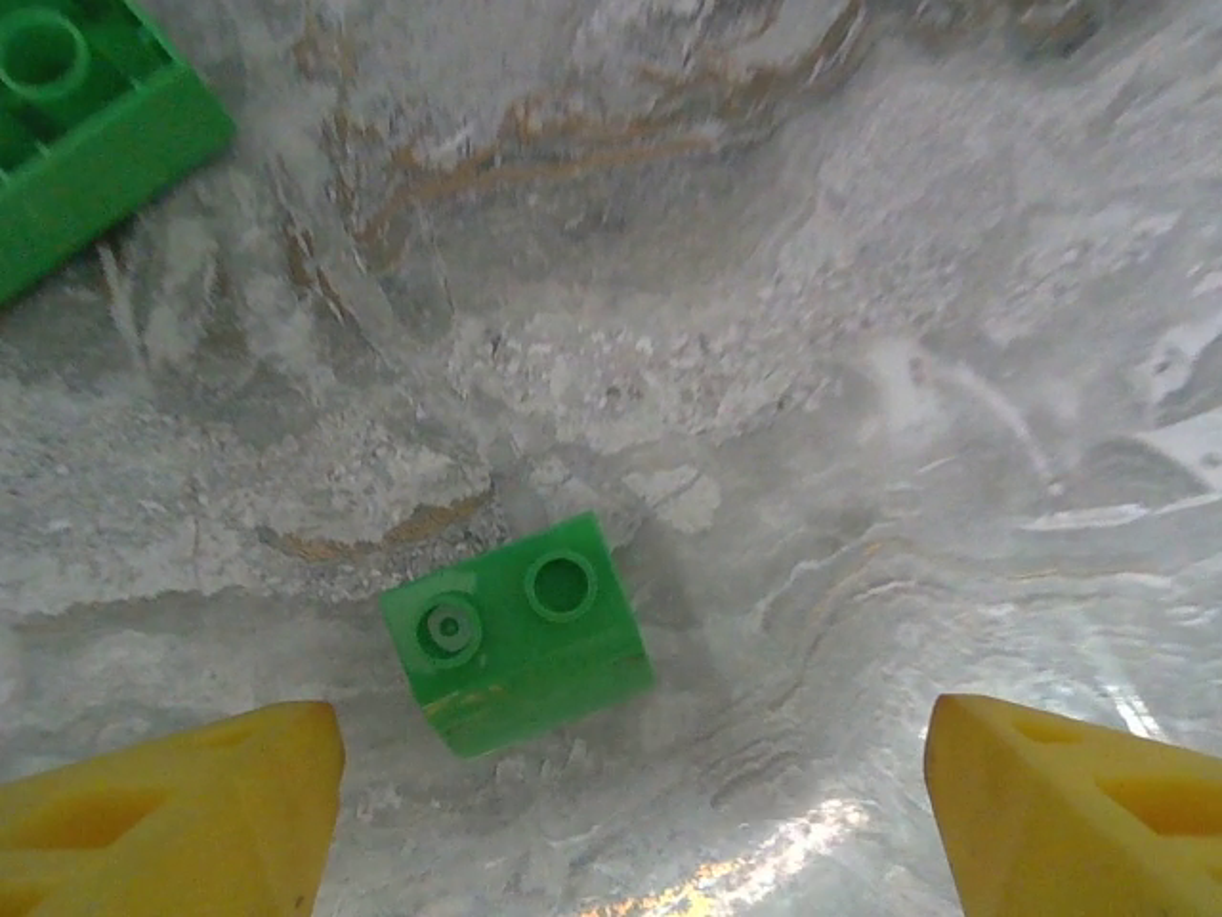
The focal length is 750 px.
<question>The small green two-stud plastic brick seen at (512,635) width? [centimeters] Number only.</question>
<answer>3.1</answer>
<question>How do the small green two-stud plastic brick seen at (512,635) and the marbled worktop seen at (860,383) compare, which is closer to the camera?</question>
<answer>small green two-stud plastic brick</answer>
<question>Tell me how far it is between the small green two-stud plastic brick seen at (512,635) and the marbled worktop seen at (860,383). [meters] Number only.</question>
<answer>0.079</answer>
